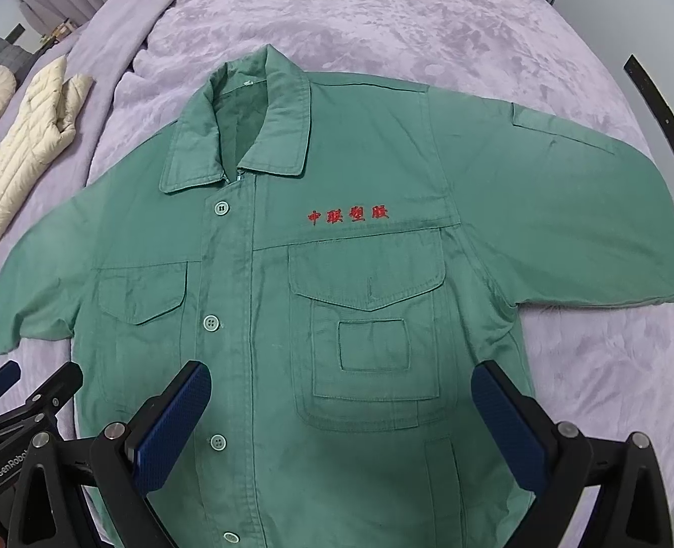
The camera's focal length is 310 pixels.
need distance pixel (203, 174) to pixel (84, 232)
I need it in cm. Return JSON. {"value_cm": 20}
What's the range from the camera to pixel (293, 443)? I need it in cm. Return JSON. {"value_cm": 23}
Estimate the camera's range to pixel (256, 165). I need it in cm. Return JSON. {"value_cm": 30}
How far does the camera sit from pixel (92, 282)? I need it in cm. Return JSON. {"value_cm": 30}
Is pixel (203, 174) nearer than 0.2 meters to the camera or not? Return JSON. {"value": false}
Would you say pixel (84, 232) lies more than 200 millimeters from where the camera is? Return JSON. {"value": true}
